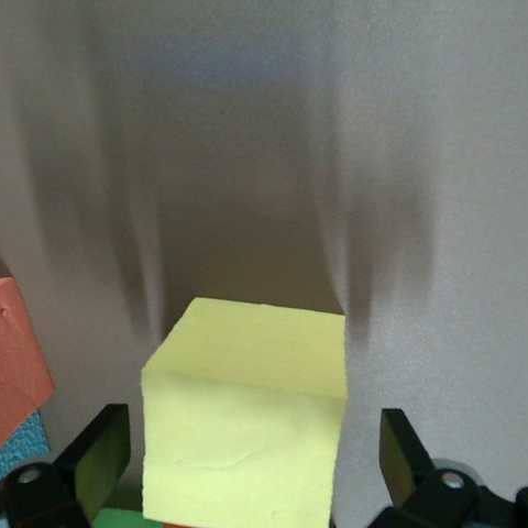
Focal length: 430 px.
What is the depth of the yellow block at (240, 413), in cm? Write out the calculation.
Real span ~ 6.0 cm
Opposite edges: (144, 413), (343, 413)
Apparent span = 343 - 144 = 199 px
Distance = focal length * real span / apparent span = 430 * 6.0 / 199 = 13.0 cm
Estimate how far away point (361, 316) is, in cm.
17.8
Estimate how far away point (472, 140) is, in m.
0.152
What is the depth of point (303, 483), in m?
0.130
